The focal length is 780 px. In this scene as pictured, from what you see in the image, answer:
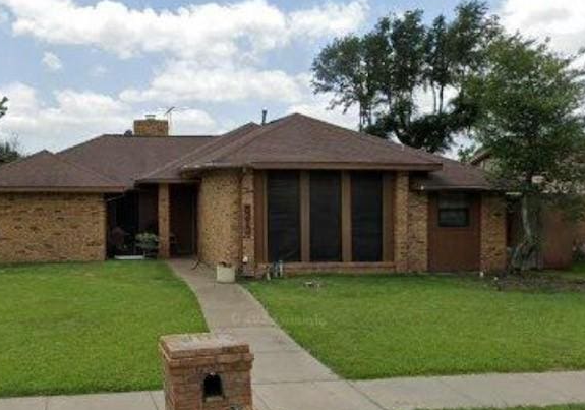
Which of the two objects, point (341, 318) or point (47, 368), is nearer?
point (47, 368)

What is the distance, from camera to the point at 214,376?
607 cm

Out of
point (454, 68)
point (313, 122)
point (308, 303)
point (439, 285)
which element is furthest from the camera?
point (454, 68)

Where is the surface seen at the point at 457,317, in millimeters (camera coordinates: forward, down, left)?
(12592, 1816, -2650)

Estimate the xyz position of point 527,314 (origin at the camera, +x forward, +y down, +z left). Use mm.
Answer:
(13127, 1842, -3941)

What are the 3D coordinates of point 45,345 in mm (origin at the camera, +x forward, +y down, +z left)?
(9993, 1787, 3148)

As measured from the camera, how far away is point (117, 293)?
15.2 metres

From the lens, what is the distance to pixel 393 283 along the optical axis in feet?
57.4

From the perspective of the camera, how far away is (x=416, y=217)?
20.3 meters

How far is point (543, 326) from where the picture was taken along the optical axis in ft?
39.3

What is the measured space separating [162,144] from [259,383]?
22.8m

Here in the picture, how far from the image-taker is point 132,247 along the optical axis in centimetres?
2580

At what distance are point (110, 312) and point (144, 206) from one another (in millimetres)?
14182

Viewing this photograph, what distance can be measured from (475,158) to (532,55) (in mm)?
11727

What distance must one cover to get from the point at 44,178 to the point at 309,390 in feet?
54.7

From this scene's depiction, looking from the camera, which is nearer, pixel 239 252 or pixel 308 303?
pixel 308 303

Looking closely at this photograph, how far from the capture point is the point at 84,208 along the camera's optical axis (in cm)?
2312

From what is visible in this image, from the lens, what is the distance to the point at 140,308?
1321 cm

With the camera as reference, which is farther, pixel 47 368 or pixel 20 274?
pixel 20 274

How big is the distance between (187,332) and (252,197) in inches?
305

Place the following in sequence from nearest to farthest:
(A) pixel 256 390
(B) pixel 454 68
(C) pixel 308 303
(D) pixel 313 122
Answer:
(A) pixel 256 390
(C) pixel 308 303
(D) pixel 313 122
(B) pixel 454 68

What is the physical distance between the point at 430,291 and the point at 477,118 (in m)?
6.14

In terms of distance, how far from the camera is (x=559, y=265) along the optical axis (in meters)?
22.8
